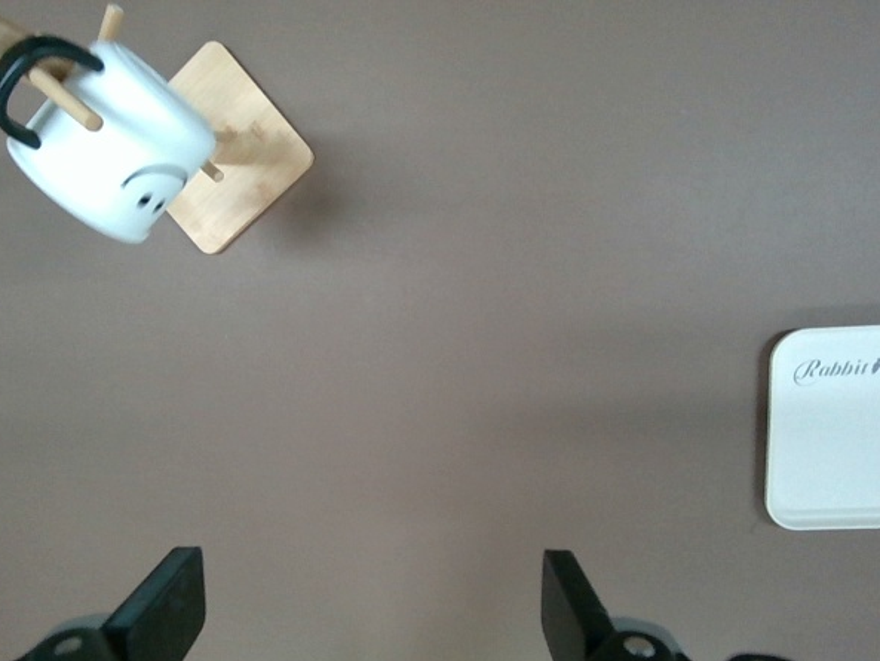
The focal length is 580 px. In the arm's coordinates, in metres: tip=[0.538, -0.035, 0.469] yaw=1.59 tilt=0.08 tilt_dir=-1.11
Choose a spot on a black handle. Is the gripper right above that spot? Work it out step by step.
Black handle: pixel (37, 48)
Spot straight below the gripper: (433, 366)
Gap right in the image: about -0.191 m
Gap up in the image: about 0.212 m
Image right, in the arm's axes = (cos(yaw), sin(yaw)) = (cos(1.59), sin(1.59)) = (-0.019, 1.000)
Image up, in the arm's axes = (-sin(yaw), cos(yaw)) = (-1.000, -0.019)
Move = gap right * image right + gap up * image up = -0.191 * (-0.019, 1.000) + 0.212 * (-1.000, -0.019) = (-0.208, -0.195) m
New position = tip + move = (0.538, -0.035) + (-0.208, -0.195) = (0.330, -0.230) m
Distance to move = sqrt((-0.208)^2 + (-0.195)^2) = 0.285 m
Lined up (within 0.02 m)? 0.285 >= 0.02, so no
